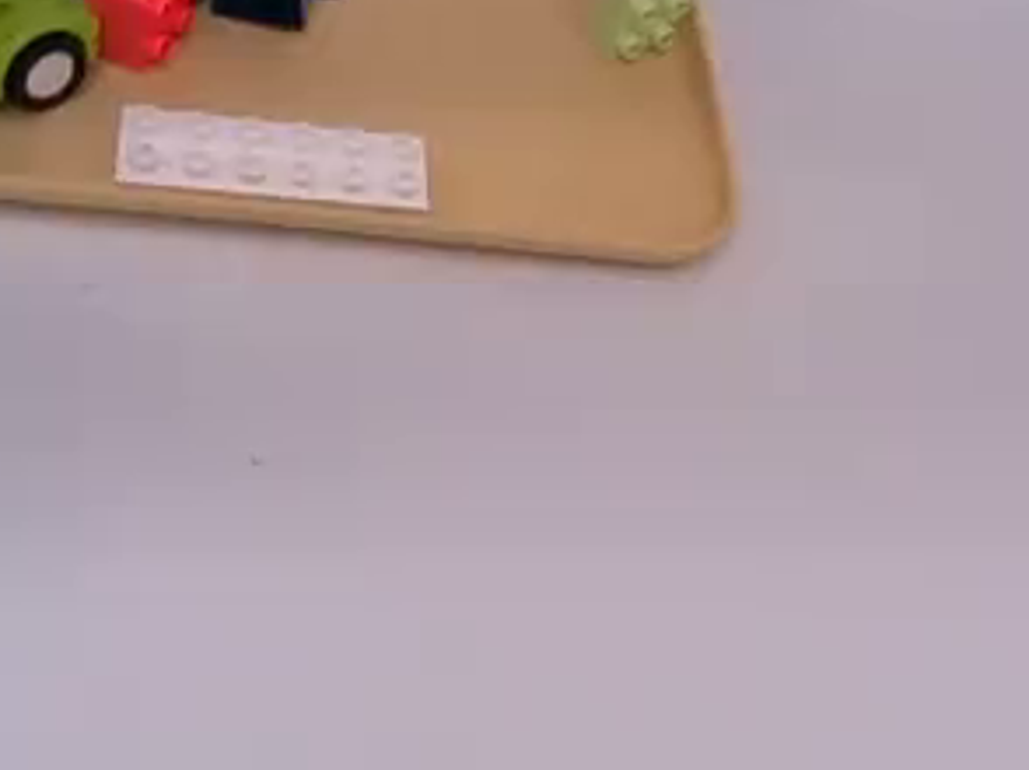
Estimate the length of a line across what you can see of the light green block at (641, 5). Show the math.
Actual size ≈ 3.6 cm
Edges: (600, 5), (694, 5)
Apparent size = 694 - 600 = 94 px
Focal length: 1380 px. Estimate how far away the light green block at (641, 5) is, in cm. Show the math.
Distance = focal length · actual size / apparent size = 1380 · 3.6 / 94 = 52.9 cm
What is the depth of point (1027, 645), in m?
0.421
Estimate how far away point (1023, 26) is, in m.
0.609
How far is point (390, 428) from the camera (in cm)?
40.4
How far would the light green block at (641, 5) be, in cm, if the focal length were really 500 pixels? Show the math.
Distance = focal length · actual size / apparent size = 500 · 3.6 / 94 = 19.1 cm
